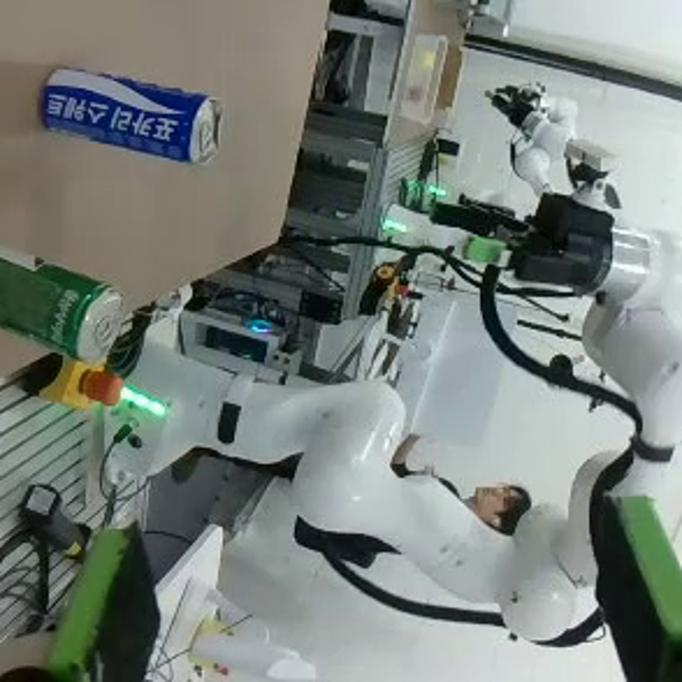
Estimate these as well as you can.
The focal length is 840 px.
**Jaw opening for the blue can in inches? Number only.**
1.9

